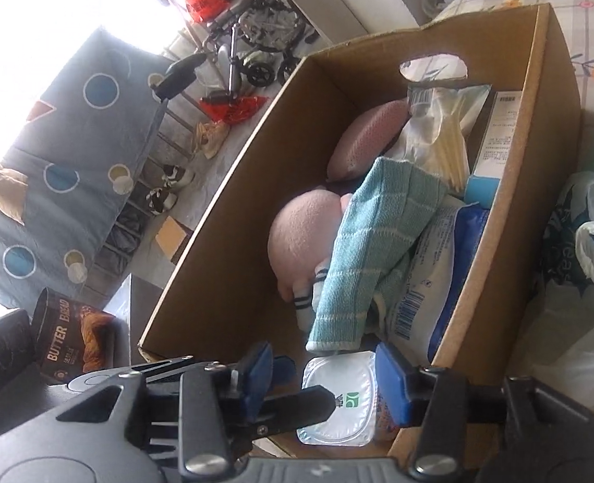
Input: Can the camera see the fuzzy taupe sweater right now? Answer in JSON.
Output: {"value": false}
